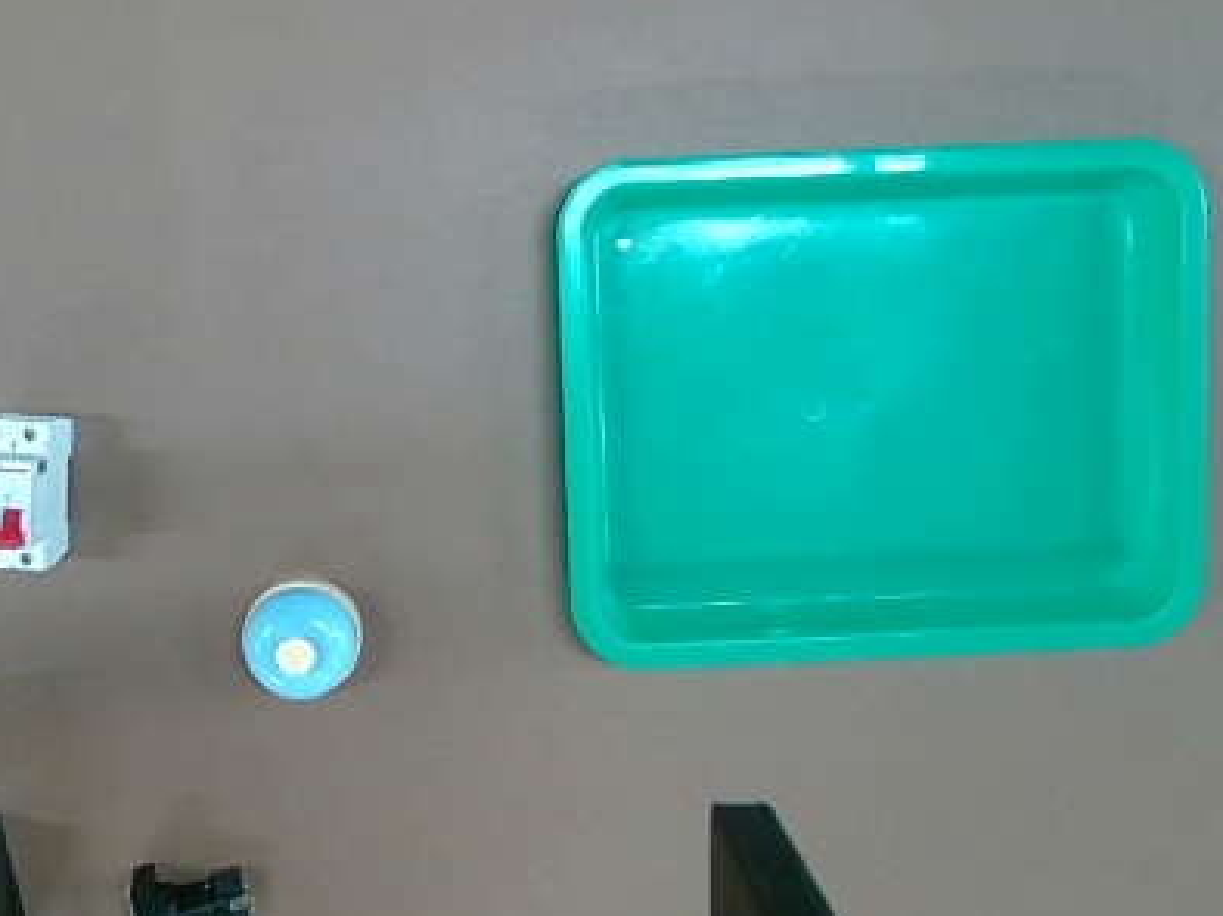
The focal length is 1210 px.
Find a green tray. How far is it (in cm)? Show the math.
Pixel: (886, 389)
Opposite edges: (566, 415), (1205, 390)
Apparent size = √((1205 − 566)² + (415 − 390)²) = 639 px
Actual size ≈ 33.7 cm
Depth = focal length × actual size ÷ apparent size = 1210 × 33.7 ÷ 639 = 63.8 cm
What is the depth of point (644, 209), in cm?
63.5
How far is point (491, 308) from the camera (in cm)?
64.3
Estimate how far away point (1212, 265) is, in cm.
63.7
